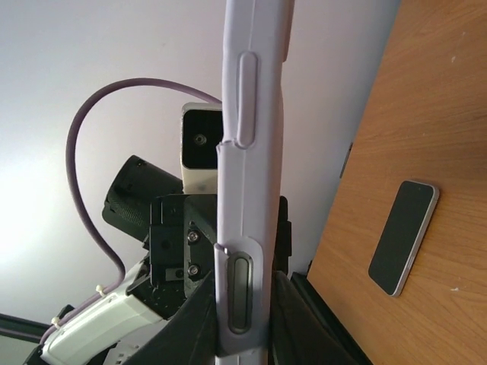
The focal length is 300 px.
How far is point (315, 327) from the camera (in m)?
0.061
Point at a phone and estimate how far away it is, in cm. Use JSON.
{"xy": [416, 198], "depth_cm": 37.3}
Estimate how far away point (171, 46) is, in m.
0.645
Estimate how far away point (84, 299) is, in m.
0.681
